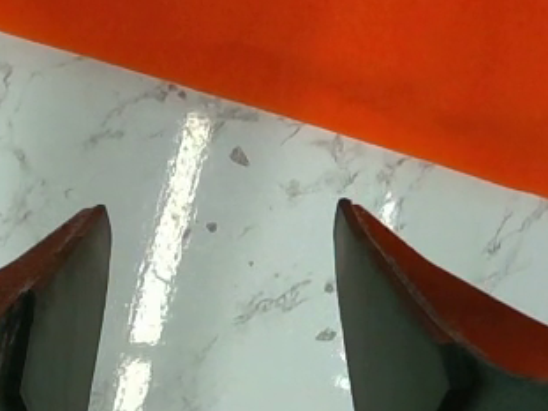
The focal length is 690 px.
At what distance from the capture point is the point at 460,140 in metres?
0.345

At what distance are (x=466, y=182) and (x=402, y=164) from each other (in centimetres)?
4.0

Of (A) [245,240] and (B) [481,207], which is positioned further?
(B) [481,207]

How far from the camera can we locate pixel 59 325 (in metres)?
0.105

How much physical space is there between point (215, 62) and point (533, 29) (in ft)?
0.548

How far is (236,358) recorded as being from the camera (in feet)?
1.099

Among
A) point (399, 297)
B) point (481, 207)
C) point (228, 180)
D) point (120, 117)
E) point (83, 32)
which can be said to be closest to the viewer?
point (399, 297)

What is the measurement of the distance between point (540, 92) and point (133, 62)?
210mm

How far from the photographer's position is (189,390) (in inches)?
12.97

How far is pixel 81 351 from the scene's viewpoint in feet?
0.403

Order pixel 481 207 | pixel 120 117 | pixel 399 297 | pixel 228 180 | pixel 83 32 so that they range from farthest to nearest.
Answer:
pixel 481 207
pixel 228 180
pixel 120 117
pixel 83 32
pixel 399 297

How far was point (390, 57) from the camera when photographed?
1.043 feet

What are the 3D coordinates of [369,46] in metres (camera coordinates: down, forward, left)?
(-0.072, 0.312, -0.043)

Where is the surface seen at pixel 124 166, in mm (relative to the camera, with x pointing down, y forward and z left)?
(-16, 287, 63)

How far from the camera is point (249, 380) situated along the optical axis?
341 millimetres

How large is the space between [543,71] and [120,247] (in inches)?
8.96

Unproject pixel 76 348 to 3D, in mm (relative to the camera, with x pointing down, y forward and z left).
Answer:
(24, 117, 34)

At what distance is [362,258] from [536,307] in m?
0.313

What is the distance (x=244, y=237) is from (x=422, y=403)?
23.3 cm

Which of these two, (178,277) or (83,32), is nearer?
(83,32)

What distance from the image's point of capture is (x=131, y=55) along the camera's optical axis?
269mm

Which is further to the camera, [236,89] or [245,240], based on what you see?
[245,240]

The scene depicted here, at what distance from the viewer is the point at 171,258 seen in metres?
0.307
